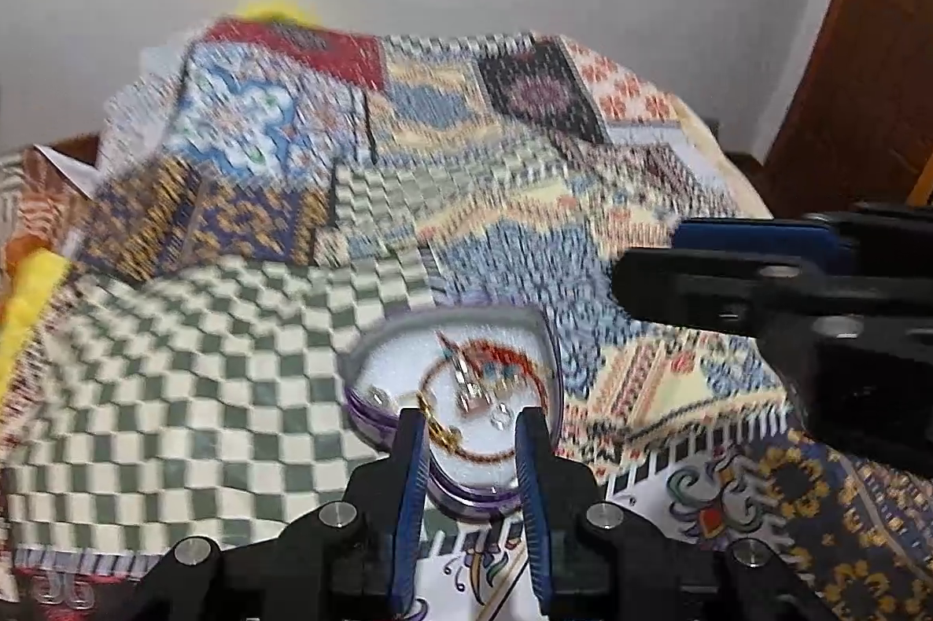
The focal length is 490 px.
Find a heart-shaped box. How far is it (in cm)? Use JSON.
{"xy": [388, 339], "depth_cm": 22.8}
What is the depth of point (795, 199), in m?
1.748
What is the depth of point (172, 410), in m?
0.191
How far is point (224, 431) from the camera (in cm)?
19.6
